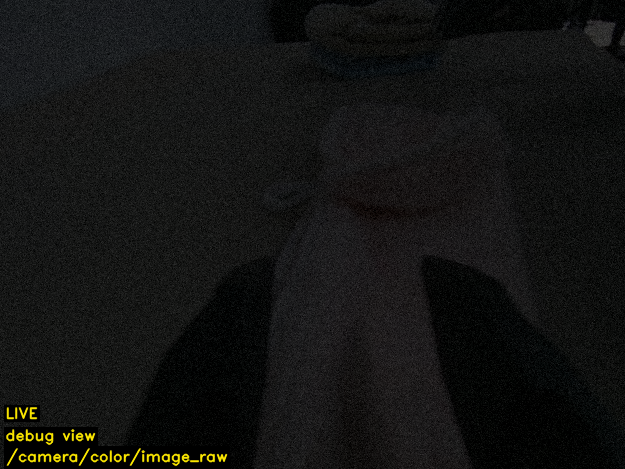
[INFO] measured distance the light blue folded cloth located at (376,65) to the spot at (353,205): 351 mm
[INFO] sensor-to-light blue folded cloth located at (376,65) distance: 481 mm
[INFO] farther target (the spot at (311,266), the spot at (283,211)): the spot at (283,211)
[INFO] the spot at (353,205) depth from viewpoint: 199 mm
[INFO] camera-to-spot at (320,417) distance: 101 mm
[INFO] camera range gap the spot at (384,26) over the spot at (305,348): 338 mm
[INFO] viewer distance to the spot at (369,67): 480 mm
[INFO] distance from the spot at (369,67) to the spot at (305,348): 447 mm
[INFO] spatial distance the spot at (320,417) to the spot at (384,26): 470 mm
